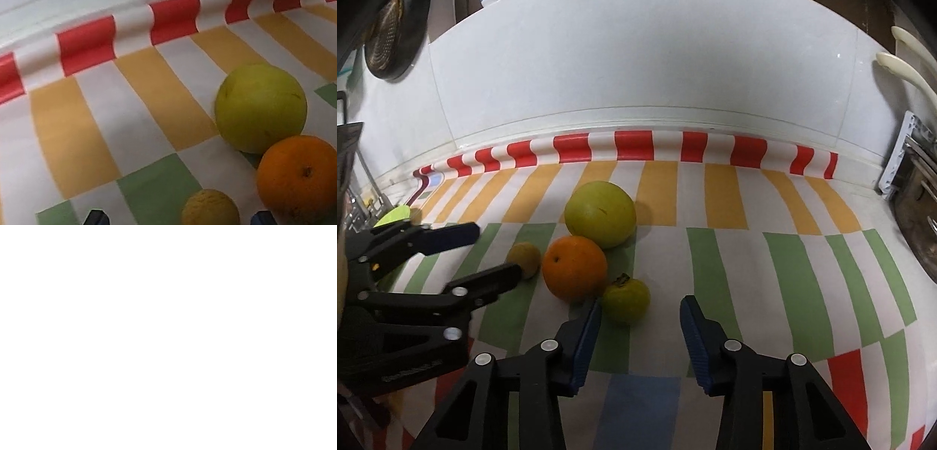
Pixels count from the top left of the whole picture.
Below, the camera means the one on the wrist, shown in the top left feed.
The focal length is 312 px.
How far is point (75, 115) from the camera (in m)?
0.20
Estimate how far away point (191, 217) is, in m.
0.13
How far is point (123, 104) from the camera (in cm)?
20.4
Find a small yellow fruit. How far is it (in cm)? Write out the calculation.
Pixel: (210, 219)
Edge pixels: (180, 220), (240, 220)
Size in the image = 240 - 180 = 60 px
Actual size ≈ 2.6 cm
Distance = focal length · actual size / size in the image = 312 · 2.6 / 60 = 13.5 cm
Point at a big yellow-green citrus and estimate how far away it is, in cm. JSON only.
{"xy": [260, 108], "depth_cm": 14.3}
